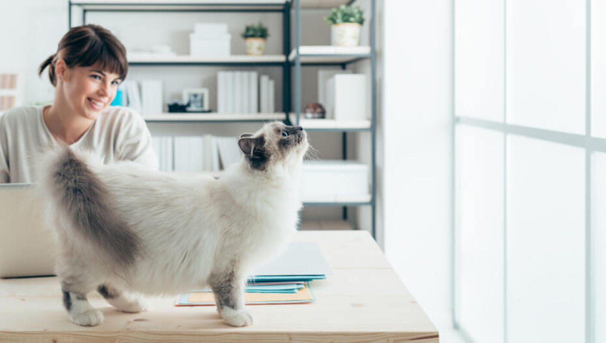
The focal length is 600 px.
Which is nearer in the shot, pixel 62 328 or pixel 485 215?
pixel 62 328

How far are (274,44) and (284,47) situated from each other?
0.49 ft

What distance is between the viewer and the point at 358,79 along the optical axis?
3070mm

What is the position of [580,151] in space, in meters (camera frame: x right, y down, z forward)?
(0.79, -0.06, 1.70)

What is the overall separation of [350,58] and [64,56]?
6.81 ft

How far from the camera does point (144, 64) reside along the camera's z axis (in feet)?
12.5

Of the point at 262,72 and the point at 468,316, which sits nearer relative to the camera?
the point at 468,316

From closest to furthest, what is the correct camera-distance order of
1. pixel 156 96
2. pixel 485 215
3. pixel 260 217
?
pixel 260 217, pixel 485 215, pixel 156 96

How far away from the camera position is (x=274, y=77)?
13.0 ft

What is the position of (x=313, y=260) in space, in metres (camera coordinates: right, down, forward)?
(0.02, 0.18, 1.21)

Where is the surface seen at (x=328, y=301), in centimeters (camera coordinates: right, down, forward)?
(4, 22, 103)

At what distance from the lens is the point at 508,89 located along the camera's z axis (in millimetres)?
2229

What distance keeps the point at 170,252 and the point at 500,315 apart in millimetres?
1832

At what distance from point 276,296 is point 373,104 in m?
2.06

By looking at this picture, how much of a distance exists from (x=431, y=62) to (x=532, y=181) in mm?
1061

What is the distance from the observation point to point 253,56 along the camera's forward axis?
3.61 metres

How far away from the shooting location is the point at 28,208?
104 cm

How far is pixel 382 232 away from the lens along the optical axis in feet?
9.96

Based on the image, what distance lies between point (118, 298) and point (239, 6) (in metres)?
3.03

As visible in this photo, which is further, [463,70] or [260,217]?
[463,70]

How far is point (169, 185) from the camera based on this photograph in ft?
2.91

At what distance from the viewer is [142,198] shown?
2.84 feet

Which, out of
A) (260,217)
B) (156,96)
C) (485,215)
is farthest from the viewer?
(156,96)
